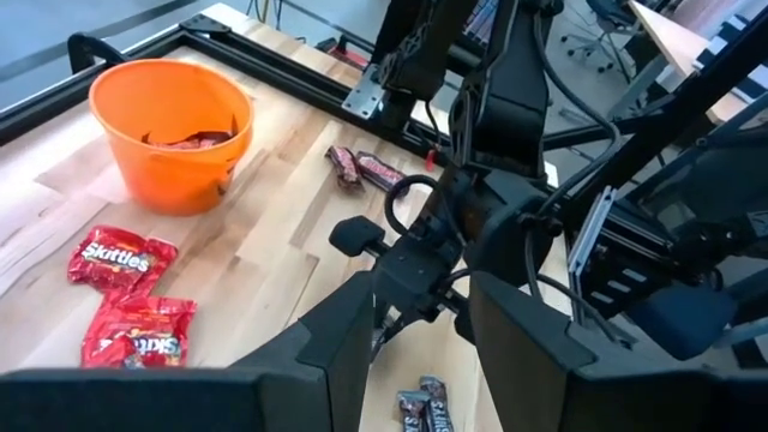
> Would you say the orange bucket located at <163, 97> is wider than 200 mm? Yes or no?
No.
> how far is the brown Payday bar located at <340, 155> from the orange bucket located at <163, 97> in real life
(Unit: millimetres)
231 mm.
